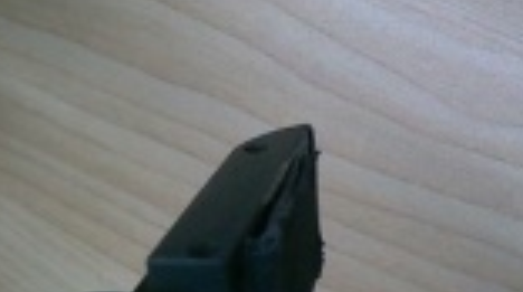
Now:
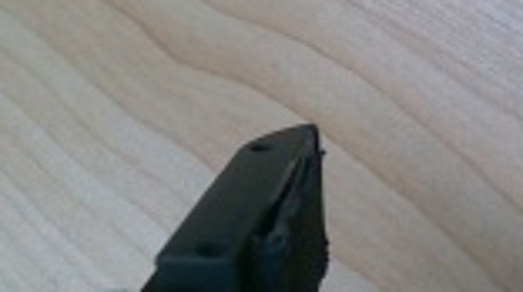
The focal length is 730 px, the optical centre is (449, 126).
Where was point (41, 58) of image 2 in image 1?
out of view
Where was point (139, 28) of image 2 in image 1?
out of view
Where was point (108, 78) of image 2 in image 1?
out of view
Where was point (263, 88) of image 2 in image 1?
out of view
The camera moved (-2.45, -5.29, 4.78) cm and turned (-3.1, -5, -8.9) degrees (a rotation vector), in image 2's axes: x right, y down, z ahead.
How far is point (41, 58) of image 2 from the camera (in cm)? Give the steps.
Same point in image 1: out of view, so can't triangulate
Depth by eye ≈ 16.7 cm
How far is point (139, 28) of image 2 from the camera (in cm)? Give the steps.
Same point in image 1: out of view, so can't triangulate
Depth by eye ≈ 16.5 cm
